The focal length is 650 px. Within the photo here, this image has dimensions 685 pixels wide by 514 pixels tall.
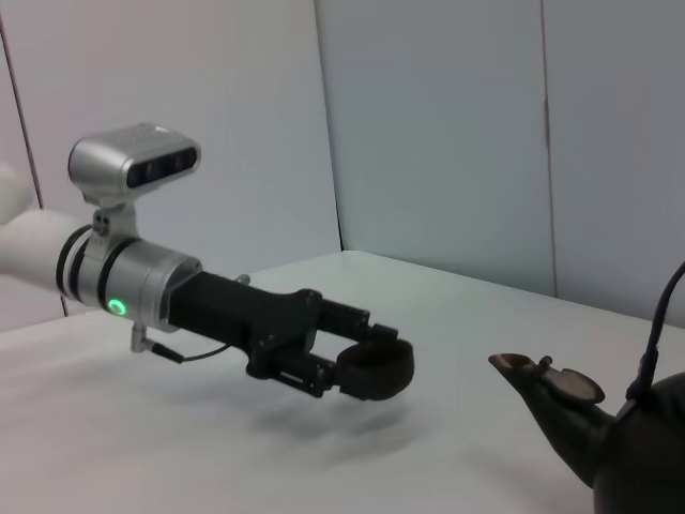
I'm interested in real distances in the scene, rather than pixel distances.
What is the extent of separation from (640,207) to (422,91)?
30.7 cm

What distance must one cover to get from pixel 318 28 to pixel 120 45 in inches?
10.99

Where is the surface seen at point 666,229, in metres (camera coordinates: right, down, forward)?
(0.276, -0.025, 0.570)

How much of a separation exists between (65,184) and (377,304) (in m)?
0.40

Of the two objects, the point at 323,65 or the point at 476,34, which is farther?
the point at 323,65

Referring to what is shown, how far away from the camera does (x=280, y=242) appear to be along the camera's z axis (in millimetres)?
950

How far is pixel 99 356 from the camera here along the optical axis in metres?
0.65

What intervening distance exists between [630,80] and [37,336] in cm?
66.2

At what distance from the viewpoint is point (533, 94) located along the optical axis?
2.145 feet

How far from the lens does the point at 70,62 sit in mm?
763

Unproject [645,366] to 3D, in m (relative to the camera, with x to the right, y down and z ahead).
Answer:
(0.122, 0.045, 0.269)

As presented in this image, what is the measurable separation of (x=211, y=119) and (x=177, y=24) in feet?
0.40

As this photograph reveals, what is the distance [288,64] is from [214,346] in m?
0.45

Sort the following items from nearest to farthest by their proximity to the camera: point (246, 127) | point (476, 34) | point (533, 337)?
1. point (533, 337)
2. point (476, 34)
3. point (246, 127)

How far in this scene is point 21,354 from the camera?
67.6cm

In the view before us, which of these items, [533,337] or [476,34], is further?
[476,34]

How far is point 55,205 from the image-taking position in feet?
2.56

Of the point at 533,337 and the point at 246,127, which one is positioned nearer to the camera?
the point at 533,337

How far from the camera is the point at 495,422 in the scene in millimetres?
434

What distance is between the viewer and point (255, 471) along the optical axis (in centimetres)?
40.6

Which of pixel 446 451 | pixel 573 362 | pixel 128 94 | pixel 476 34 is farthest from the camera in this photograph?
pixel 128 94

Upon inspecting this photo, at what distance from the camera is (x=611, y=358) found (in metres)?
0.51

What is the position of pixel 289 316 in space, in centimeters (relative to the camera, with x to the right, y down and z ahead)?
(-3.9, 3.7, 41.4)
